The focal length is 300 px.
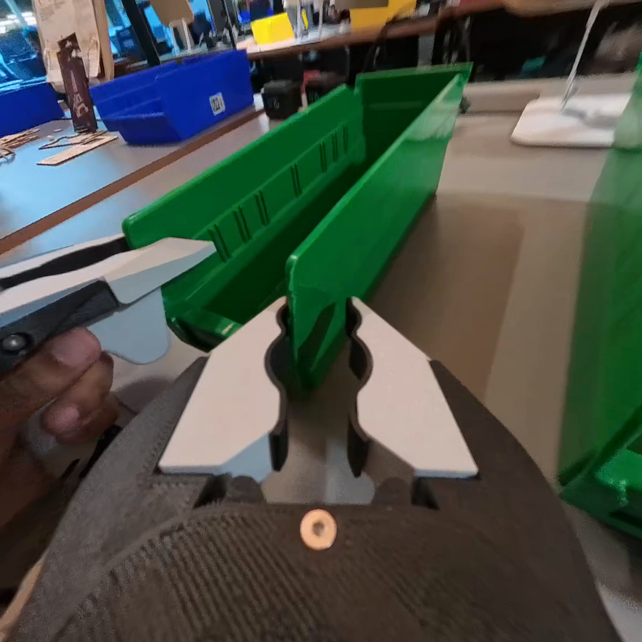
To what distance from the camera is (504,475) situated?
6.2cm

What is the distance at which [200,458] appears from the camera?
0.06m

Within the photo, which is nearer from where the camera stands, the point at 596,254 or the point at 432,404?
the point at 432,404

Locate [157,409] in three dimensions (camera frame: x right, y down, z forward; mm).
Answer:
(-42, 23, 75)

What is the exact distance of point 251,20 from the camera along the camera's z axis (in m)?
4.67

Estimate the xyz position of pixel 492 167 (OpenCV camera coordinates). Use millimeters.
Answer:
(195, -174, 340)

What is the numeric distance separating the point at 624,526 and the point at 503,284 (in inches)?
6.19

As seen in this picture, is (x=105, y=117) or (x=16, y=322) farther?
(x=105, y=117)

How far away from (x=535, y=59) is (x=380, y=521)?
2584mm

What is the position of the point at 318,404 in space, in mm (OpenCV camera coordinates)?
(-2, 50, 176)

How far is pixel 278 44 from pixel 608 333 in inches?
92.47

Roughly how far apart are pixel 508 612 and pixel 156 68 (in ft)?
3.34

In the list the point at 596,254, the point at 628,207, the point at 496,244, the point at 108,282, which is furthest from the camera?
the point at 496,244

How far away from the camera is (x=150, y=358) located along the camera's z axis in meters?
0.16

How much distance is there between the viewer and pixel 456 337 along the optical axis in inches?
7.58

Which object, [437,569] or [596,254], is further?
[596,254]

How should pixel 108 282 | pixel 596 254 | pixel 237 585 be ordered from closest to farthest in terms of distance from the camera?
pixel 237 585 → pixel 108 282 → pixel 596 254

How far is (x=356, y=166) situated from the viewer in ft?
1.02

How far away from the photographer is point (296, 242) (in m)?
0.25

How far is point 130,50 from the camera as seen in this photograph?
129.10 inches

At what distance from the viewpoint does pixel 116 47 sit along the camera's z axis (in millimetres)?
3322

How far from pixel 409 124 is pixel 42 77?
5865mm

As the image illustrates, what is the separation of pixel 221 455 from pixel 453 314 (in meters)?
0.18
